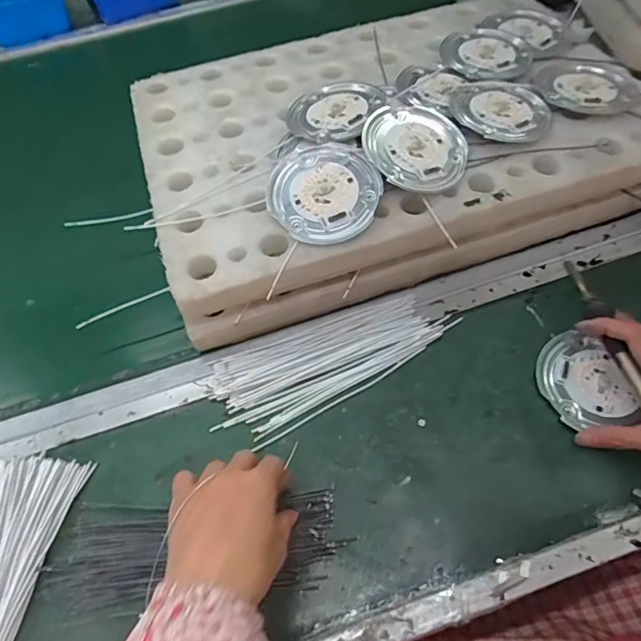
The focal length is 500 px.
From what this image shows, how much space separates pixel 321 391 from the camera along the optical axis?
460mm

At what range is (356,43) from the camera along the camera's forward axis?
65.5 cm

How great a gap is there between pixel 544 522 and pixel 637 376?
13.4cm

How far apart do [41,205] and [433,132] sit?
813 millimetres

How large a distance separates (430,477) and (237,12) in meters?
0.862

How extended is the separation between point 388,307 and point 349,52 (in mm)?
367

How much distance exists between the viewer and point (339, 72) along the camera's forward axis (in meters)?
0.617

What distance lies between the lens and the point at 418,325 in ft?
1.595

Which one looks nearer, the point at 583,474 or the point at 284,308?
the point at 583,474

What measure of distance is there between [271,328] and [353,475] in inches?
6.49

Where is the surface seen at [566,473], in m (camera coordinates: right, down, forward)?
(0.197, 0.123, 0.402)

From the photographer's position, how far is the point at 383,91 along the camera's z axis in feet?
1.823

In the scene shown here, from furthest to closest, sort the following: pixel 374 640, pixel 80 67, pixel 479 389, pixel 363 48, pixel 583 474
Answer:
pixel 80 67
pixel 363 48
pixel 479 389
pixel 583 474
pixel 374 640

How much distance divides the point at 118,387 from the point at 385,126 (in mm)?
363

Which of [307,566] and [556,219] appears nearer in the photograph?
[307,566]

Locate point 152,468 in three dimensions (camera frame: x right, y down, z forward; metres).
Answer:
(-0.145, 0.128, 0.433)

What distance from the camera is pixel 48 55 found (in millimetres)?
840

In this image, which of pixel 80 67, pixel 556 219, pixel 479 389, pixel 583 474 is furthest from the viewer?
pixel 80 67

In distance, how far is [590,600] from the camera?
48.9 centimetres

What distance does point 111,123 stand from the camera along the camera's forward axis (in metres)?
0.935

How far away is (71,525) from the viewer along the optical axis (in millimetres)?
407

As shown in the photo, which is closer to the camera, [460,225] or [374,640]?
[374,640]

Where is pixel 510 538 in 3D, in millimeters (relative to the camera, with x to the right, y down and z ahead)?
(144, 165, 379)
